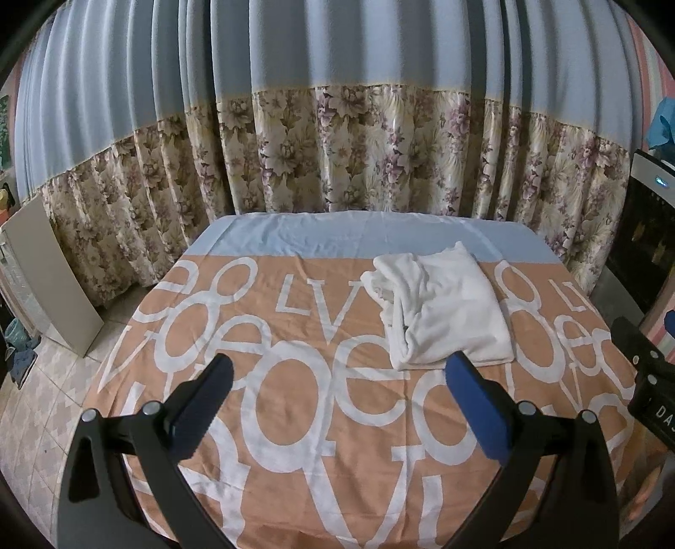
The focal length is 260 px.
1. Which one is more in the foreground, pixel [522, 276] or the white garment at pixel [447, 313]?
white garment at pixel [447, 313]
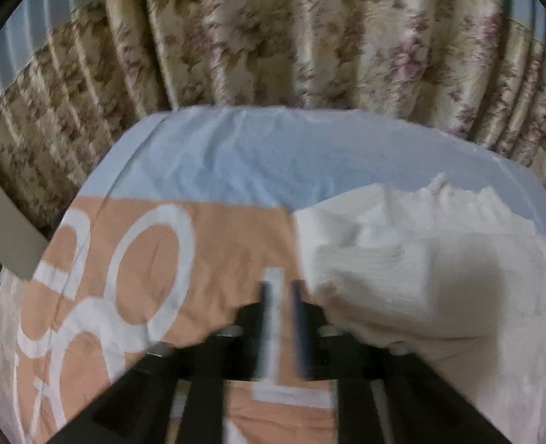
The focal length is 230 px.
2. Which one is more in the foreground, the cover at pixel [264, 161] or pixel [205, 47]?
cover at pixel [264, 161]
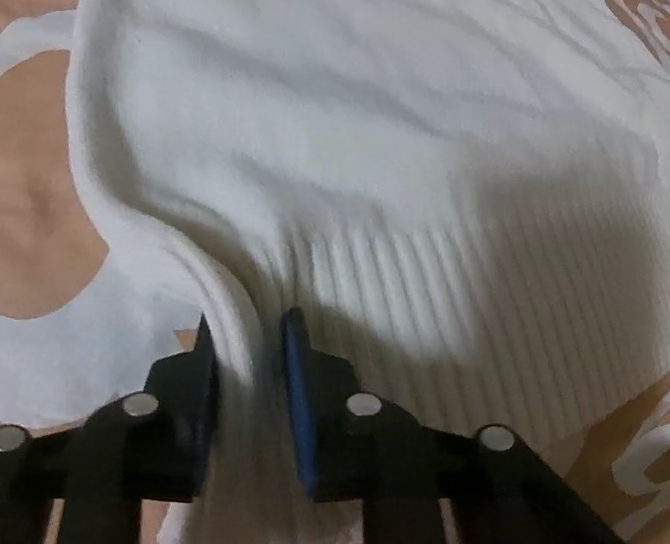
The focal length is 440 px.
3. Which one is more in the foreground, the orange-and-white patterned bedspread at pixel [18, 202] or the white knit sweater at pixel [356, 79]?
orange-and-white patterned bedspread
